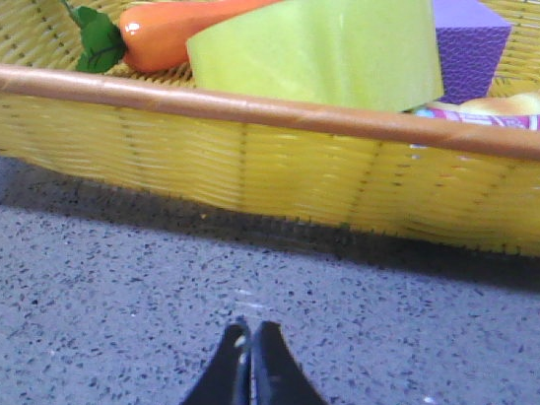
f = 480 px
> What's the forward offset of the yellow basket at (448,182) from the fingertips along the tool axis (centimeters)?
6.7 cm
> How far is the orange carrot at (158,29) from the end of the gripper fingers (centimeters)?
25.5 cm
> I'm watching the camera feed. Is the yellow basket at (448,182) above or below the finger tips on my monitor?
above
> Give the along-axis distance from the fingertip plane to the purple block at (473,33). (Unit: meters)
0.201 m
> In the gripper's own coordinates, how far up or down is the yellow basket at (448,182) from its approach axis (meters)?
up 0.025 m
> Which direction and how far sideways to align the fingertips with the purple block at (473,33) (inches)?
right 5.1 in
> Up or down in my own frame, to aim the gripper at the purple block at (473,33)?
up
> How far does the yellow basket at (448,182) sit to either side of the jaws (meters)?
right 0.071 m
